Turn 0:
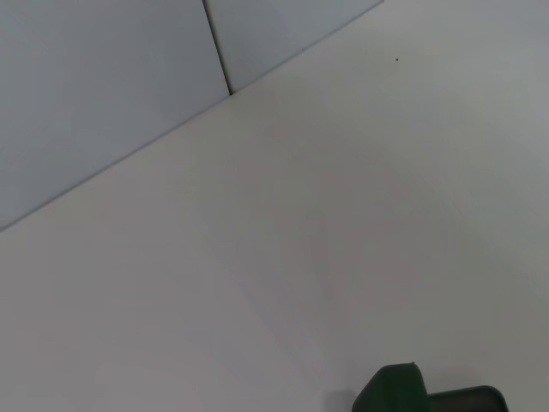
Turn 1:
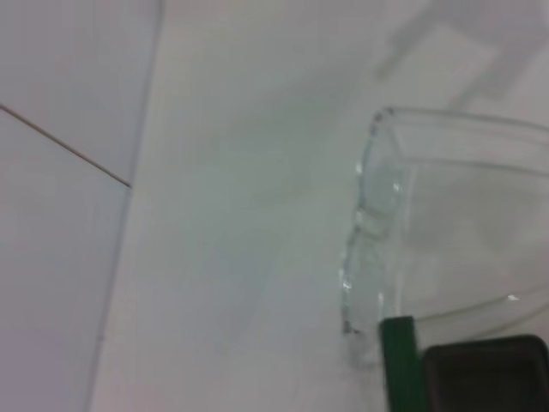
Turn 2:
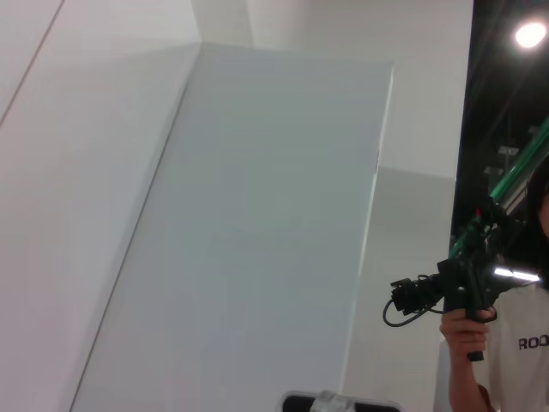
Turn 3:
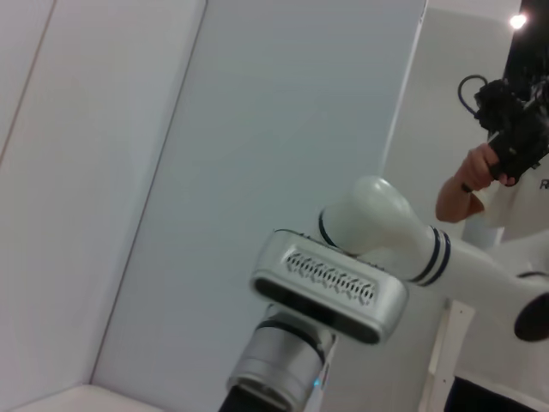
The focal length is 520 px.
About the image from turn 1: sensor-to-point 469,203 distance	13 inches
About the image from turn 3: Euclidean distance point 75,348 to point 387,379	54 inches
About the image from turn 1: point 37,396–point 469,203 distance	13 inches
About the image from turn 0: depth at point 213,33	16 inches
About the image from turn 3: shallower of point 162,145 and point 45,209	Point 45,209
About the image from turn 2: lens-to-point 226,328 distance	33 inches
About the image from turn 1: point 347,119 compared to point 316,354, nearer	Point 316,354
